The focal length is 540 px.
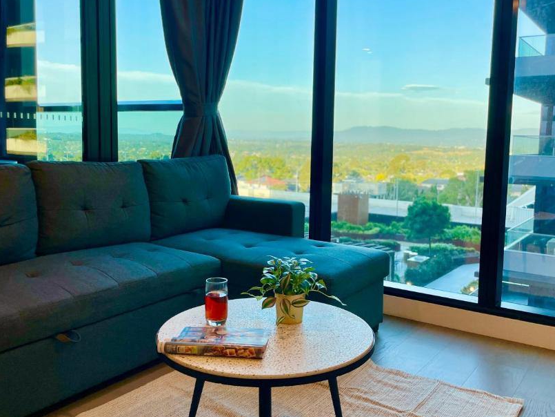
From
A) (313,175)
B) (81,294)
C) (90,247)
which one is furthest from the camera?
(313,175)

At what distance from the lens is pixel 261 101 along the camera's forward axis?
13.2 feet

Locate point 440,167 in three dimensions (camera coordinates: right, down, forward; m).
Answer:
(1.00, -0.25, 3.29)

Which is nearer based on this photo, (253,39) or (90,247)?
(90,247)

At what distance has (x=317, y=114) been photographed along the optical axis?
369 cm

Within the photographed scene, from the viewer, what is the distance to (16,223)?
2.45 metres

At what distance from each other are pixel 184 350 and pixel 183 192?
70.8 inches

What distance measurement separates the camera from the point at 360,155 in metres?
3.62

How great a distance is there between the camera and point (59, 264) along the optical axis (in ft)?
8.07

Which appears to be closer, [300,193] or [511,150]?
[511,150]

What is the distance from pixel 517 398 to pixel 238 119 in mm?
2694

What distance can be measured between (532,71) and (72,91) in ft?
8.79

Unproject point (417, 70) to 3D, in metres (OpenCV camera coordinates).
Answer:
(0.87, -0.86, 3.33)

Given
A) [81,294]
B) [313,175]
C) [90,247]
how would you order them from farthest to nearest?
[313,175] → [90,247] → [81,294]

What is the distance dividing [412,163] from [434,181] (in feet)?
0.60

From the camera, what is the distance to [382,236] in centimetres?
358

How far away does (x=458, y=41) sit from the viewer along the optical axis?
125 inches

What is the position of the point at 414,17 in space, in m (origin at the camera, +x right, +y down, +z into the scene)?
(0.85, -1.19, 3.33)

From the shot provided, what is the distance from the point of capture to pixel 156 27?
3876 mm

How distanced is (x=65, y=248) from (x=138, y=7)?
6.34 ft

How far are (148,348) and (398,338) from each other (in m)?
1.34

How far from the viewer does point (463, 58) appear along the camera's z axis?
3151 mm

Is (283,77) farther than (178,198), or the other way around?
(283,77)
